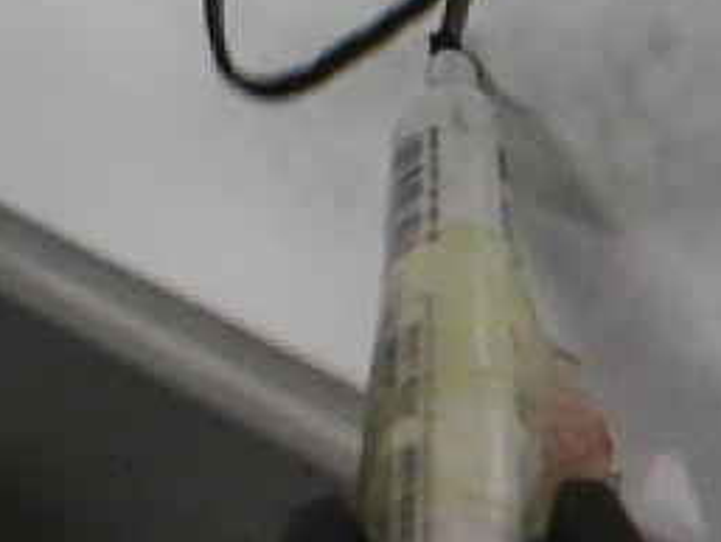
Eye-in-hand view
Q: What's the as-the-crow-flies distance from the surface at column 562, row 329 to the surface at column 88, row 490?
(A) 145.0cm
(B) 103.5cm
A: (B) 103.5cm
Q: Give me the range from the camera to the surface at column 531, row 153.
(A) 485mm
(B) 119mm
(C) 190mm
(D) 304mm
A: (C) 190mm
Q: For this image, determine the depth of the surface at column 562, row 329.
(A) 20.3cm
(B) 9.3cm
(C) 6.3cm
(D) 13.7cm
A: (A) 20.3cm
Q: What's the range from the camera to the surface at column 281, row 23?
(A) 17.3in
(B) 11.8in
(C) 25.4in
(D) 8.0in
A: (D) 8.0in
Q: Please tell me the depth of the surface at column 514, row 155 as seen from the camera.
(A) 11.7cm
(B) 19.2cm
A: (B) 19.2cm
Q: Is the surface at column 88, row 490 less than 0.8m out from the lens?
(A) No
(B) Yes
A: (A) No
